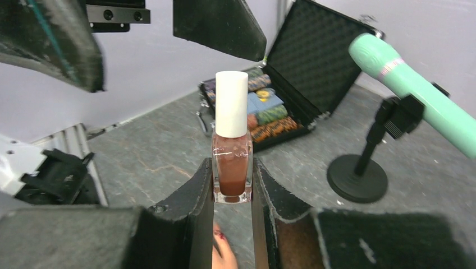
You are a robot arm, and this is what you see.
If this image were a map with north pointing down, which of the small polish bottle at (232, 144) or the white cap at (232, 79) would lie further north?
the small polish bottle
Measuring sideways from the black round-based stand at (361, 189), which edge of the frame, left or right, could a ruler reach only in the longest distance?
left
